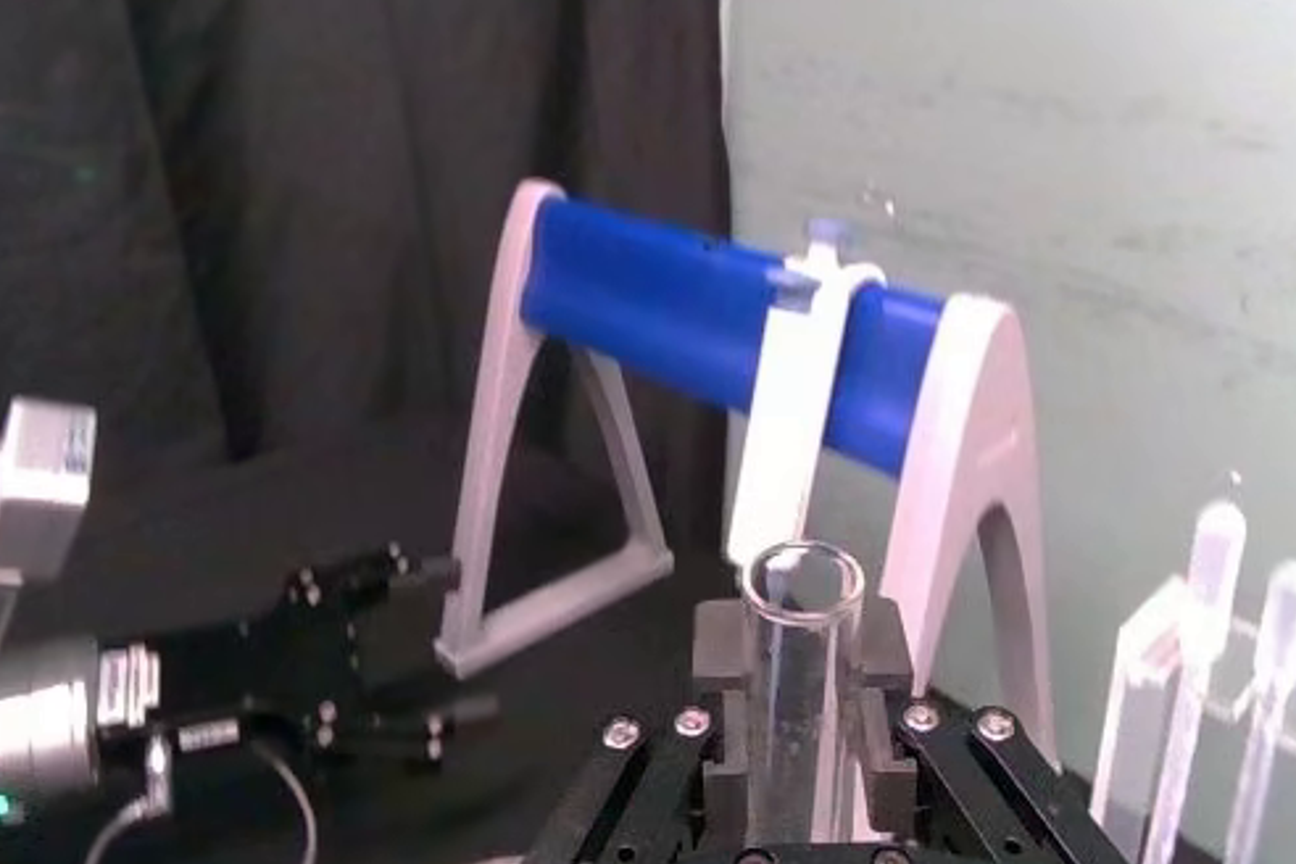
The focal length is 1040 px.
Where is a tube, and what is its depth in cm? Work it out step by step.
Pixel: (804, 586)
Opposite edges: (749, 694), (852, 694)
Size in the image = 852 - 749 = 103 px
Real size ≈ 1.4 cm
Distance from the camera = focal length × real size / size in the image = 1040 × 1.4 / 103 = 14.1 cm
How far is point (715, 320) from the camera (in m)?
0.47
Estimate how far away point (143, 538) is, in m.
0.75
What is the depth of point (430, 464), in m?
0.85
